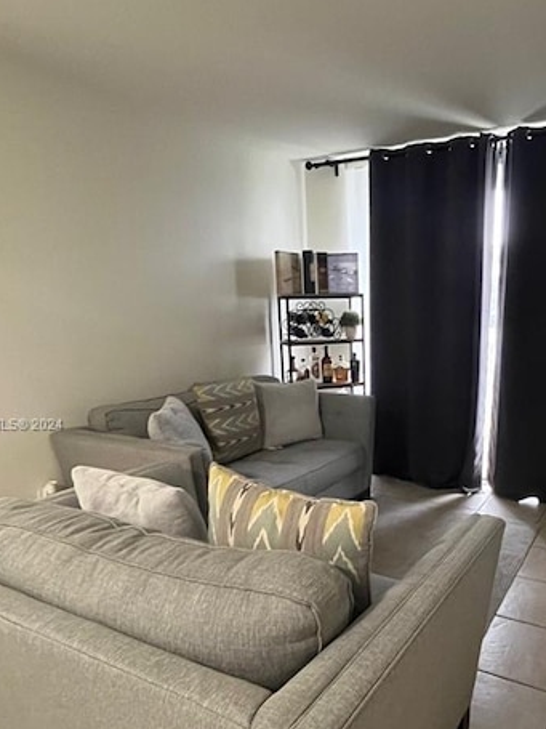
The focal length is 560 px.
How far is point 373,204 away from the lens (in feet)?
12.2

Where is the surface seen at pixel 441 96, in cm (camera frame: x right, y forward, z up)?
(84, 278, 128)

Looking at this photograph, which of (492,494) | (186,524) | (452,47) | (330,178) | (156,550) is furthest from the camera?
(330,178)

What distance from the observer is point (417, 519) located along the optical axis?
3.08 metres

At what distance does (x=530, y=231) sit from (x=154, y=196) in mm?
2090

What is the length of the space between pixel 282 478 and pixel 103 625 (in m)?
1.64

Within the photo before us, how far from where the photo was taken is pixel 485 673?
1.77 meters

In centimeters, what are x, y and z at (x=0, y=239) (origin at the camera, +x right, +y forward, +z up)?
(-107, 259, 48)

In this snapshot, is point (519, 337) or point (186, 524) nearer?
point (186, 524)

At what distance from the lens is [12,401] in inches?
103

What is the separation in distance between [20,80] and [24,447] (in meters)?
1.53

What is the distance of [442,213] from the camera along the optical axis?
11.3ft

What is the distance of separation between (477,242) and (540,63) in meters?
1.14

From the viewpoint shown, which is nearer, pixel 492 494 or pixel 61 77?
pixel 61 77

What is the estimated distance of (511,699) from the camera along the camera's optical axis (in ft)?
5.36

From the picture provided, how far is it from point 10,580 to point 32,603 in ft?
0.42

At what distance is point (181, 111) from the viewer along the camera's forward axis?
3.20 meters

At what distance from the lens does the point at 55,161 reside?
2803 mm

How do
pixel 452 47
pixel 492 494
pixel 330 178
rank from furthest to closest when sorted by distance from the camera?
1. pixel 330 178
2. pixel 492 494
3. pixel 452 47

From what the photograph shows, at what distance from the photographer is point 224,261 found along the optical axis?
366 cm

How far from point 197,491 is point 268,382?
1423 mm

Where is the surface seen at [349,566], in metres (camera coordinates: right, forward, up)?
(0.16, 1.10, -0.42)

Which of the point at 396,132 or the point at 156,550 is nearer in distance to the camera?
the point at 156,550
